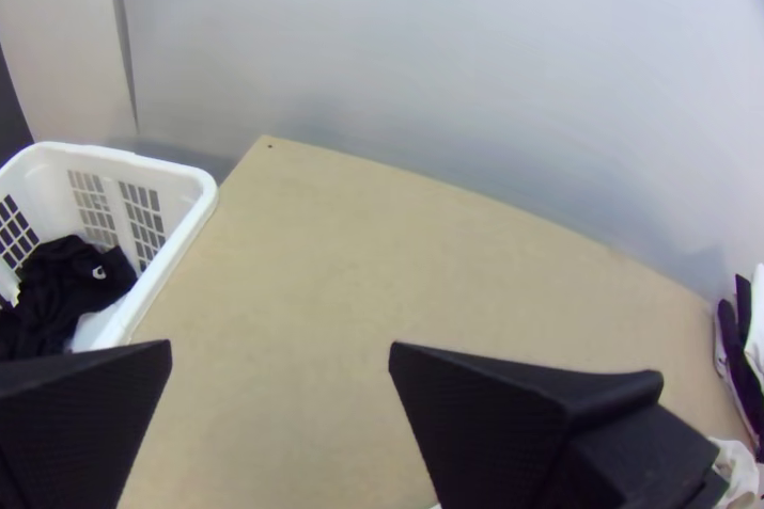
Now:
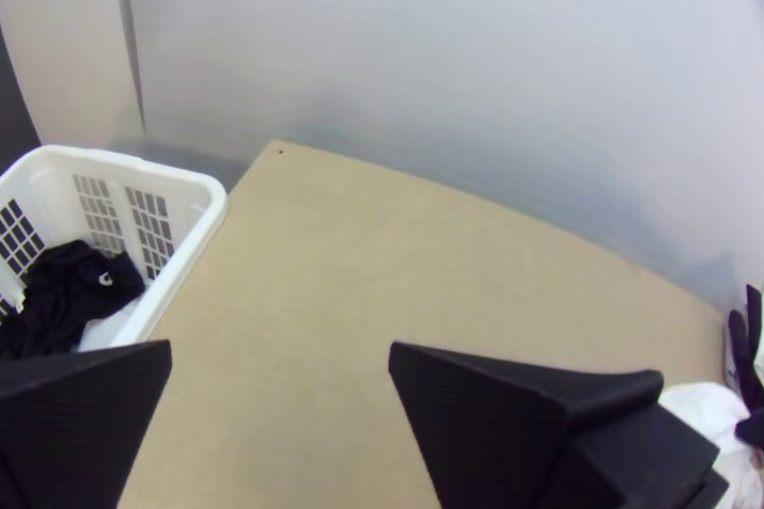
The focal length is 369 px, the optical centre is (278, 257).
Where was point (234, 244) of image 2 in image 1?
[224, 233]
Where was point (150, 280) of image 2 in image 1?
[141, 272]
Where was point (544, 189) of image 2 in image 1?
[529, 182]
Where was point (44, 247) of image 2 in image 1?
[38, 241]
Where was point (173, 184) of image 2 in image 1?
[165, 177]
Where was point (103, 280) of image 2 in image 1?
[96, 273]
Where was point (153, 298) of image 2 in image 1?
[141, 289]
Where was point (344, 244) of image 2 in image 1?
[330, 233]
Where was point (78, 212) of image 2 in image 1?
[72, 207]
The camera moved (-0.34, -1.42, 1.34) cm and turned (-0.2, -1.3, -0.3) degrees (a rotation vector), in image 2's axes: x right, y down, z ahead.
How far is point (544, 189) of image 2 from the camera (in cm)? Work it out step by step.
Same point in image 1: (529, 182)
Lens distortion: too large to triangulate
Depth ≈ 49.9 cm
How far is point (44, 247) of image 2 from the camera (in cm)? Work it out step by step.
Same point in image 1: (38, 241)
Lens distortion: too large to triangulate
Depth ≈ 57.7 cm
